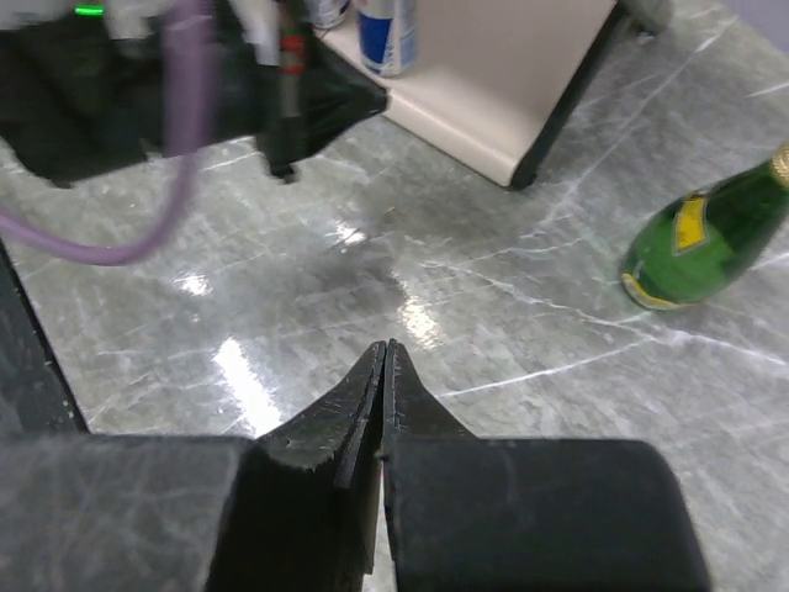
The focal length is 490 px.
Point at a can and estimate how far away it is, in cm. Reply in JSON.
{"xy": [387, 21], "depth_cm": 38.5}
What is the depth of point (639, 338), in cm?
38.6
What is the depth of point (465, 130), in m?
0.42
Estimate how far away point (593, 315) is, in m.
0.39
